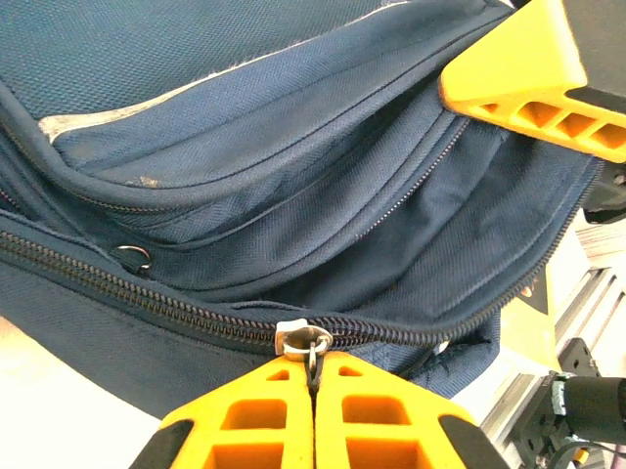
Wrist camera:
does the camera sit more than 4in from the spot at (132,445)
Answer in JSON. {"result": true}
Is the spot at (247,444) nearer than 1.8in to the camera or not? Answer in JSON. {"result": false}
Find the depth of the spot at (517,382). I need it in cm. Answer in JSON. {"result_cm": 39.5}
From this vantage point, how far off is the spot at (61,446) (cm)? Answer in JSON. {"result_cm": 18.2}
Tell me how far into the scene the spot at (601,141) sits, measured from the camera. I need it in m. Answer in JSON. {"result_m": 0.105}
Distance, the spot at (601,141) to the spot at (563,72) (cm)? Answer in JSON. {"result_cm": 3.0}
